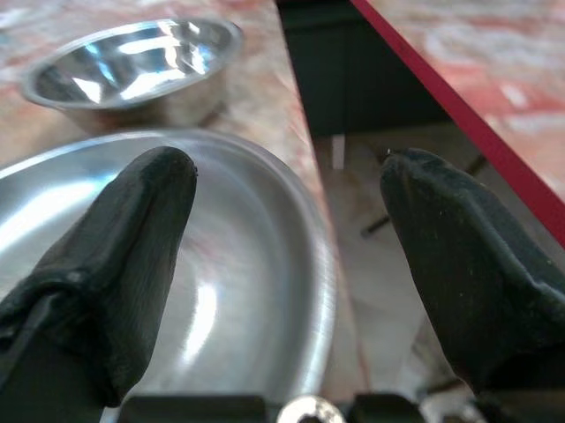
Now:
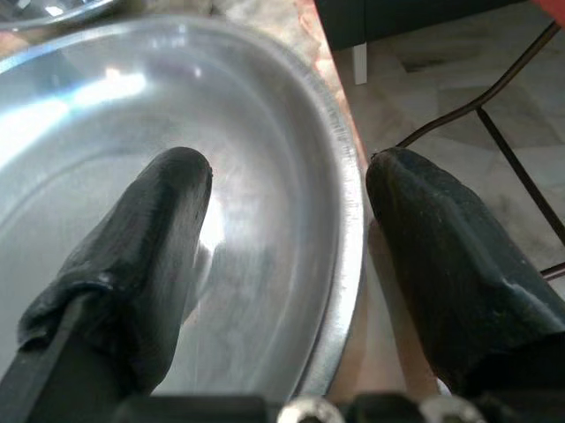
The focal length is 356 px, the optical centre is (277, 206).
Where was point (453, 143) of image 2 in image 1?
hidden
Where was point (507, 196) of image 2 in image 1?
hidden
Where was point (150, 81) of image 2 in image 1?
hidden
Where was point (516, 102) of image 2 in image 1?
hidden
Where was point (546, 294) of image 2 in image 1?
on the gripper
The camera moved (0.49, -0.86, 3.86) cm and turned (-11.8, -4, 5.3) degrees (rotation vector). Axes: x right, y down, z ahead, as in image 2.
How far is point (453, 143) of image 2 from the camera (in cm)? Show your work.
Same point in image 1: hidden, so can't triangulate
Estimated depth ≈ 92.6 cm
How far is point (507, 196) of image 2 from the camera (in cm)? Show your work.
Same point in image 1: hidden, so can't triangulate
Estimated depth ≈ 83.7 cm
